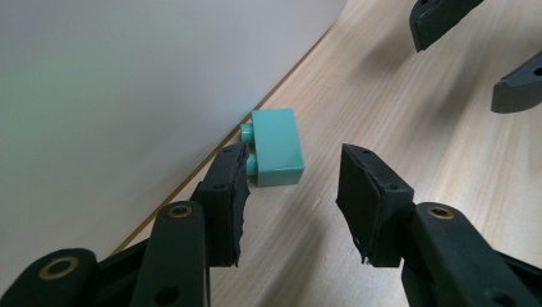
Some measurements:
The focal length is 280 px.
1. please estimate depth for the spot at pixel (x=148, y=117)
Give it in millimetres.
74 millimeters.
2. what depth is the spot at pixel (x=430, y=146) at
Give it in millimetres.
143 millimeters.
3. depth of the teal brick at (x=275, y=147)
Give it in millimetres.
116 millimeters.
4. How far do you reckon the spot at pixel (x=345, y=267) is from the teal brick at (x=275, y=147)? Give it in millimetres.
56 millimeters.
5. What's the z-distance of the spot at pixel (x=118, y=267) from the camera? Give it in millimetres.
62 millimeters.
